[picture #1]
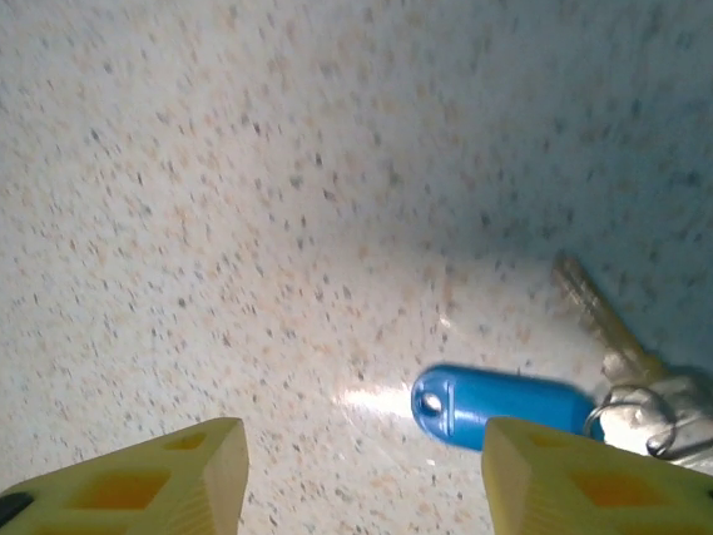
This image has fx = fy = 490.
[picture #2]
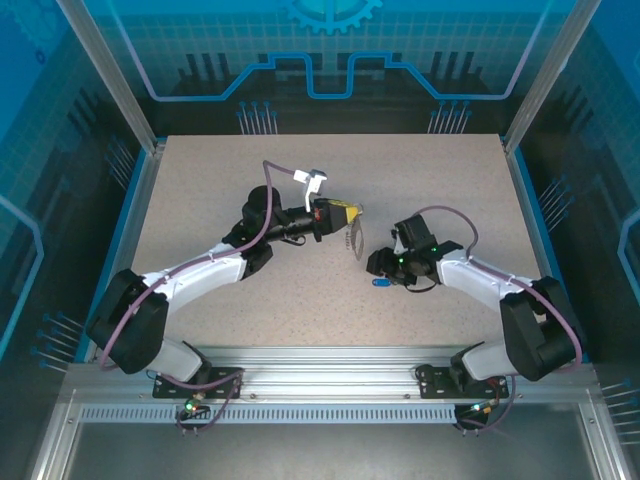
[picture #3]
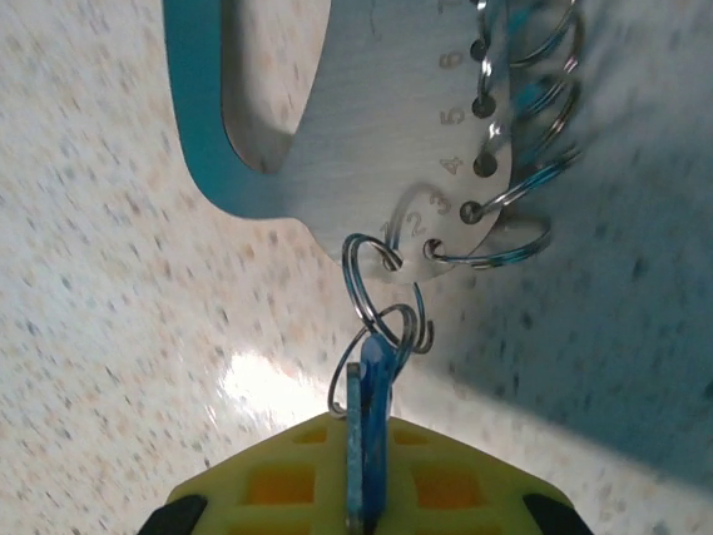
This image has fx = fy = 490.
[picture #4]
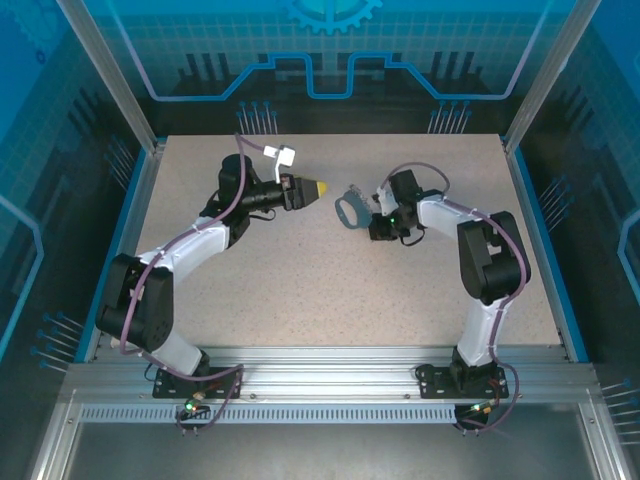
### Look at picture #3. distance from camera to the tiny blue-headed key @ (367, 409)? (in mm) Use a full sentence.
In camera coordinates, the tiny blue-headed key @ (367, 409) has a depth of 74 millimeters.

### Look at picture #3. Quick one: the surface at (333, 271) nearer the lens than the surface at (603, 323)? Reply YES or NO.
NO

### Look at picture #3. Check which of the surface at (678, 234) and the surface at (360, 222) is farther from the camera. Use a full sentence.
Between the surface at (360, 222) and the surface at (678, 234), the one that lies farther from the camera is the surface at (360, 222).

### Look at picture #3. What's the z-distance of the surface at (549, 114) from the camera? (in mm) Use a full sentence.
The depth of the surface at (549, 114) is 94 millimeters.

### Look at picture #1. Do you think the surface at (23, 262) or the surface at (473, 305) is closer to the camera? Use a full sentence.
Looking at the surface at (23, 262) and the surface at (473, 305), what sits nearer the lens is the surface at (473, 305).

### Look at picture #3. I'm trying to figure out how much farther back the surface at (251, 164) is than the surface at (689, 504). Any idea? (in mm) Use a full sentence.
The depth offset of the surface at (251, 164) relative to the surface at (689, 504) is 30 millimeters.

